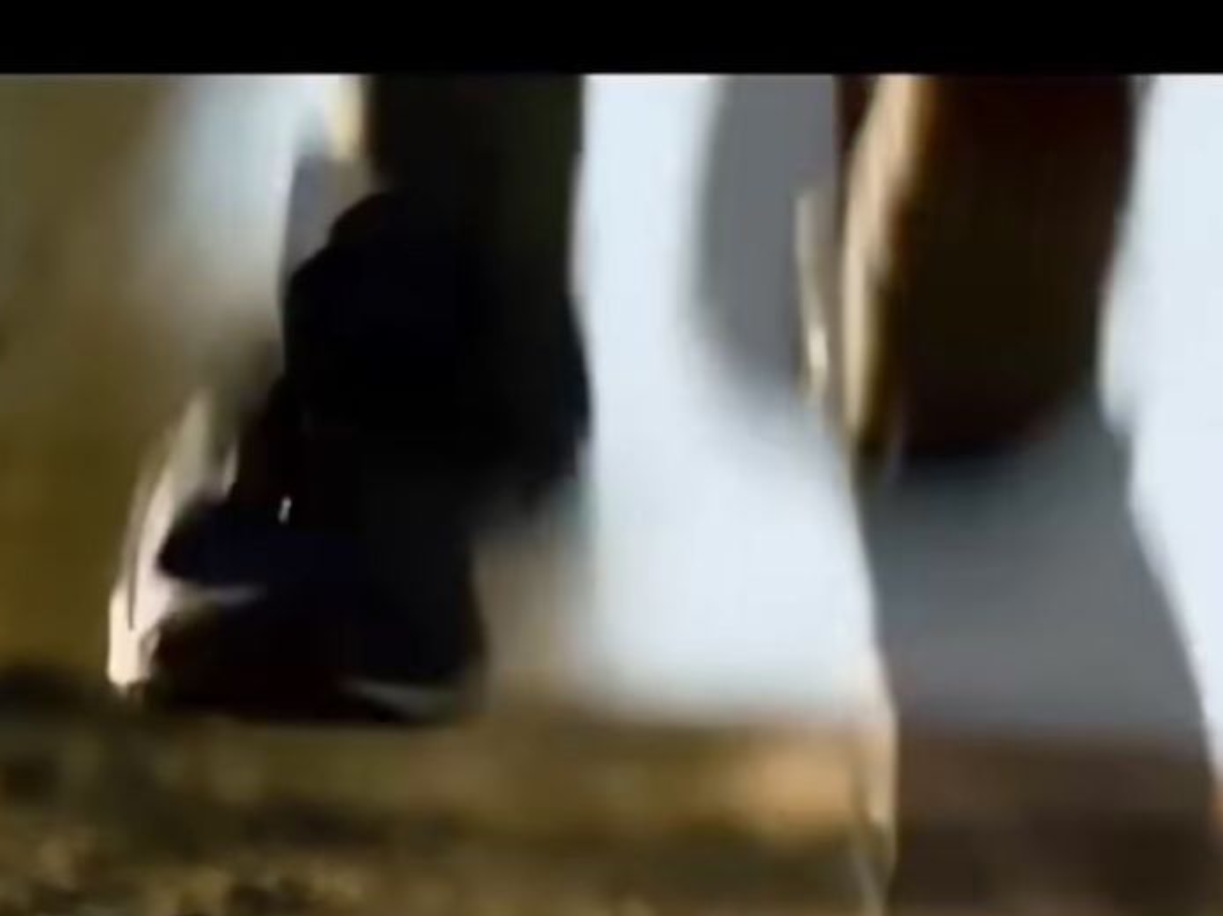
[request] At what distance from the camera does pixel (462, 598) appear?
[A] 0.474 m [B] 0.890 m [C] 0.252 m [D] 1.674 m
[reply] [D]
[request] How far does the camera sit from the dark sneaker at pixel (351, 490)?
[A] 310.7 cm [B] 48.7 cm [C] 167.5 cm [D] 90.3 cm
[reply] [C]
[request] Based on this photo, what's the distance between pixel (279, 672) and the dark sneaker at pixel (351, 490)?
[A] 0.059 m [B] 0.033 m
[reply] [A]
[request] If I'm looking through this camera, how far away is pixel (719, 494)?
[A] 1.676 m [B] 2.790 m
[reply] [A]
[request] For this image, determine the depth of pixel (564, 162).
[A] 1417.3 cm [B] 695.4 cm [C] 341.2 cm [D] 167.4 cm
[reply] [D]
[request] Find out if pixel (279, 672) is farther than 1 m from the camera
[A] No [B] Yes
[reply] [B]
